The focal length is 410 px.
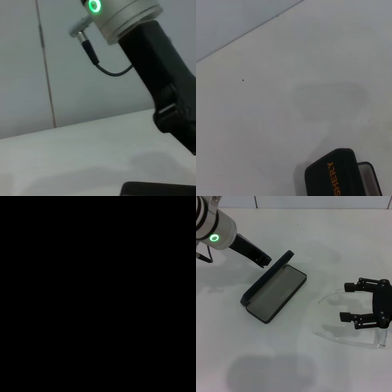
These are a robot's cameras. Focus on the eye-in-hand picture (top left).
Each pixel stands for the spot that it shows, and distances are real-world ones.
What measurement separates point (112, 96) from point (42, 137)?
174 mm

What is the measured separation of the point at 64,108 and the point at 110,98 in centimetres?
10.0

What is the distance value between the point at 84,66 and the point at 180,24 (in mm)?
219

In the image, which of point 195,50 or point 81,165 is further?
point 195,50

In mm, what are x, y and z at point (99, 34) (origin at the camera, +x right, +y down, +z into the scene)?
(4, -128, 817)

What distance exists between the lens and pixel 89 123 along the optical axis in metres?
0.85

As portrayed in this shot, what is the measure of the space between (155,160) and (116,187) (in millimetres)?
100

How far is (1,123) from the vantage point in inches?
32.10

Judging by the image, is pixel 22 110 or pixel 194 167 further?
pixel 22 110

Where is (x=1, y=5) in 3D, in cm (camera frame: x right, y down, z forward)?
(-18.2, -17.3, 75.2)

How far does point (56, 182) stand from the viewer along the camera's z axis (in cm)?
60.7

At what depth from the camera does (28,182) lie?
24.28 inches

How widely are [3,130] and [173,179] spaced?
381 mm

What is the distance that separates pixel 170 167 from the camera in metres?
0.62

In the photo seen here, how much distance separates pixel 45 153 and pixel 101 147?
99 millimetres

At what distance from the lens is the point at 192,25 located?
0.86m

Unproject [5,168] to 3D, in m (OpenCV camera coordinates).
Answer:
(-0.151, 0.116, 0.669)

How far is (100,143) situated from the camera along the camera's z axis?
0.74 metres

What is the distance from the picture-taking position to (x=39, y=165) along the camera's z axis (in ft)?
2.20

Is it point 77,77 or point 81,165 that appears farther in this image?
point 77,77

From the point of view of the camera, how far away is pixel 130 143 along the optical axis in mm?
728
